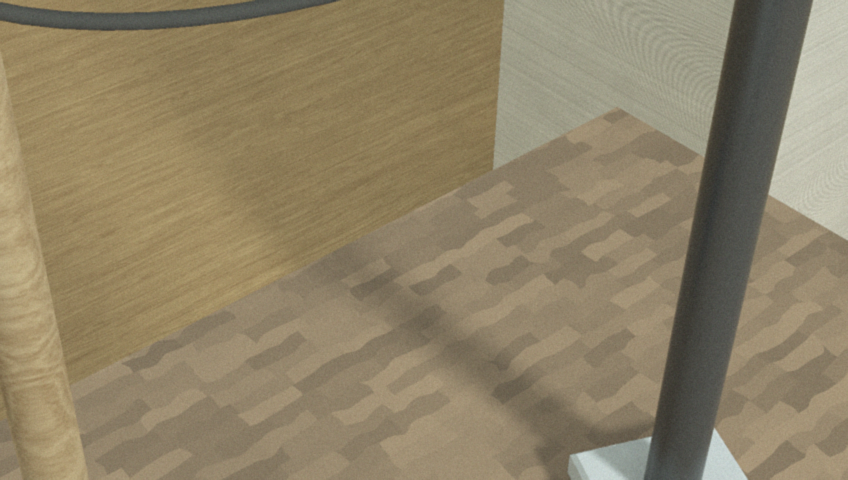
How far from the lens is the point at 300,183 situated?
7.503 ft

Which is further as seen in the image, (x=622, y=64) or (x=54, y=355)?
(x=622, y=64)

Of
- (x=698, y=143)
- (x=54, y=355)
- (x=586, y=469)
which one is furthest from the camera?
(x=698, y=143)

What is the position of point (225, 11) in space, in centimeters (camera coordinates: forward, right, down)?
(35.2, -5.3, -6.1)

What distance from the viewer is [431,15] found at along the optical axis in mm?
2749

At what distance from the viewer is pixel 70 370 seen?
6.308 ft

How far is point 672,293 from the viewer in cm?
66.6

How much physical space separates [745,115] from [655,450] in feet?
0.539

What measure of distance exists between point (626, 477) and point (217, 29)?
225.4 centimetres

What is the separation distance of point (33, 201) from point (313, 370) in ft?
5.667

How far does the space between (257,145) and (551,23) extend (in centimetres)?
122.7

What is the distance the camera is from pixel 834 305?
66.2 centimetres

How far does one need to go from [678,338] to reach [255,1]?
218 mm

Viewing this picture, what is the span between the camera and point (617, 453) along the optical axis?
1.845 feet

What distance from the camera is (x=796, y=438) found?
592 millimetres

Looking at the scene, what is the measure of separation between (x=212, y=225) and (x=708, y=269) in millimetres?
1787

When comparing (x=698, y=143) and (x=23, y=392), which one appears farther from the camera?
(x=698, y=143)

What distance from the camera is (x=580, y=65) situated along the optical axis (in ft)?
3.973

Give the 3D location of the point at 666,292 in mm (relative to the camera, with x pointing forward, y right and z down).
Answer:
(667, 122, 26)

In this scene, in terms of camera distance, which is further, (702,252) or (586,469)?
(586,469)

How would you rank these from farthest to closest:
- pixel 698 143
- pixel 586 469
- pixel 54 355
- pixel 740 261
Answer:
pixel 698 143, pixel 586 469, pixel 740 261, pixel 54 355

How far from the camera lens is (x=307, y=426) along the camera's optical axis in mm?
591

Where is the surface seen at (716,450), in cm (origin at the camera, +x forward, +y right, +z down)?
(56.5, 12.5, 9.0)
